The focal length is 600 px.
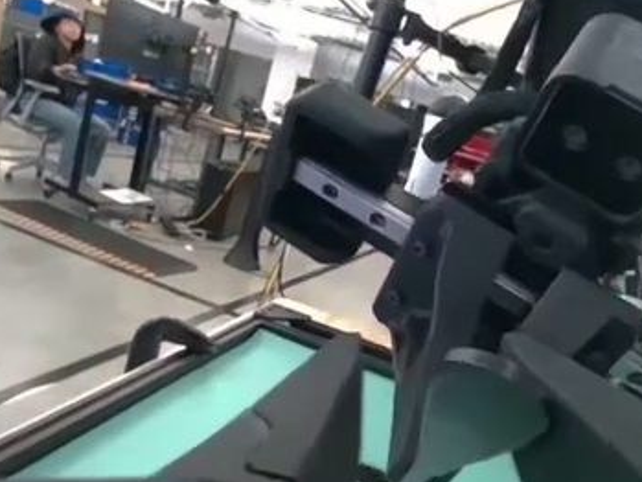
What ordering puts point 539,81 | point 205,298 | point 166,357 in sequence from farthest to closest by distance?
1. point 205,298
2. point 166,357
3. point 539,81

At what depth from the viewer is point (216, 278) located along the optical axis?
3.713 metres

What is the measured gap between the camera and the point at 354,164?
20.2cm

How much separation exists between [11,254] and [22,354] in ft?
3.729

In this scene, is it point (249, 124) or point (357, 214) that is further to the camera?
point (249, 124)

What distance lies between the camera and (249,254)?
13.776 ft

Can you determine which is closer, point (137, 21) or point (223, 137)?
point (137, 21)

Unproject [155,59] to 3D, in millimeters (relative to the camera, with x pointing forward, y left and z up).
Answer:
(4344, 1151, 1275)

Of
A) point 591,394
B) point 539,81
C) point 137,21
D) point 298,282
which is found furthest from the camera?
point 137,21

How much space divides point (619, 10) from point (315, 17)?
16.779 feet

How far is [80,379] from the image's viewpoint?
221.5cm

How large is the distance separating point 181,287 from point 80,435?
3.018 metres

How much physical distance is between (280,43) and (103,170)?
1759 millimetres

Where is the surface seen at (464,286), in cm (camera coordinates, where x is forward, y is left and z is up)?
(16.9, -4.2, -1.3)

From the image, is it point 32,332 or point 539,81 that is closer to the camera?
point 539,81

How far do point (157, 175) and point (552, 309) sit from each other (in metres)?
4.924

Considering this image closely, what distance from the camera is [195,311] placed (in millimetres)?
3124

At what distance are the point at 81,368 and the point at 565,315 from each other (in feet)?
7.790

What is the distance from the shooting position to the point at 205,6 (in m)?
5.106

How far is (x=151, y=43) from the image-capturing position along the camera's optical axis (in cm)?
429.8

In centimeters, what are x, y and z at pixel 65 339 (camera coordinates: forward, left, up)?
(249.0, 102.0, -39.8)

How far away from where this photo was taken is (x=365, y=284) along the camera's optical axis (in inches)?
160.25

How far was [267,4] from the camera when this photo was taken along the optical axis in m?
5.041
